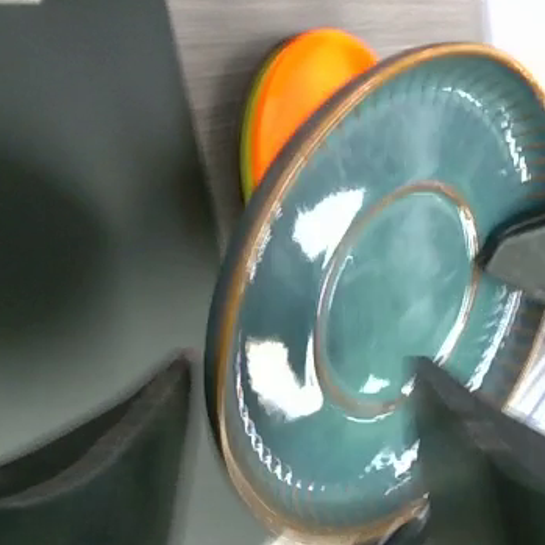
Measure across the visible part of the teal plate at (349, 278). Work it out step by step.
Physical size ≈ 13.0 cm
Edge pixels: (304, 540), (462, 44)
Size in pixels = √((462 - 304)² + (540 - 44)²) = 521 px
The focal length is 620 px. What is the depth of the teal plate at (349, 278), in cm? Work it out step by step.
Distance = focal length × physical size / size in pixels = 620 × 13.0 / 521 = 15.5 cm
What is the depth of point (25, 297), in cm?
22.8
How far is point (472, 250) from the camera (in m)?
0.194
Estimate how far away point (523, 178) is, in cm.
19.0
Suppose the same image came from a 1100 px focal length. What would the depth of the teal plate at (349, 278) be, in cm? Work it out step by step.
Distance = focal length × physical size / size in pixels = 1100 × 13.0 / 521 = 27.4 cm
